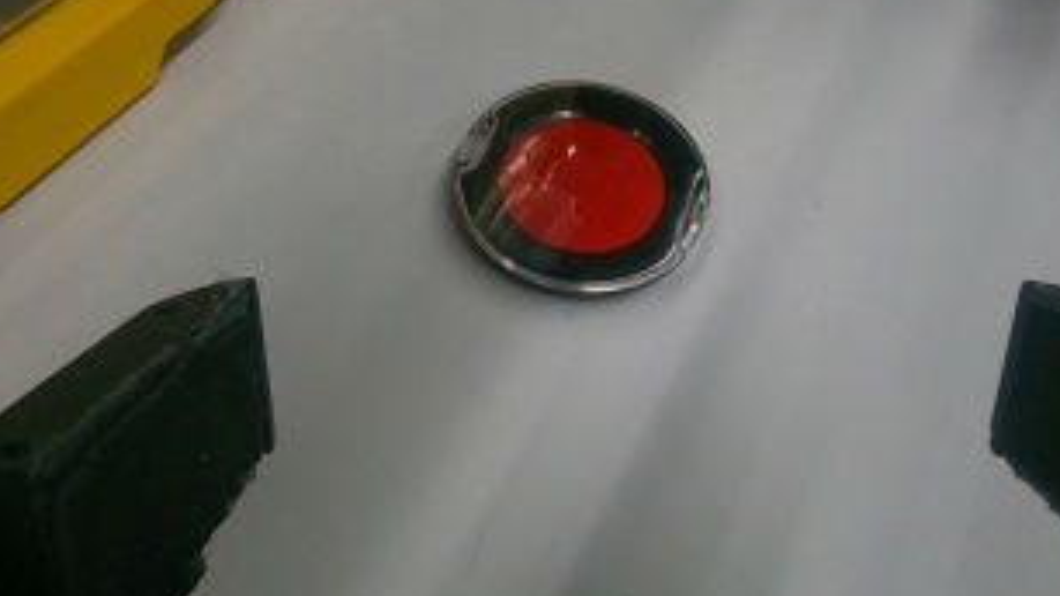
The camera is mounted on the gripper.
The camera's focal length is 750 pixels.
Could you tell me the width of the round red disc, in mm? Reply in plain English.
Best guess: 41 mm.
Looking at this photo, what's the depth of the round red disc, in mm? Reply in plain English.
Somewhere near 187 mm.
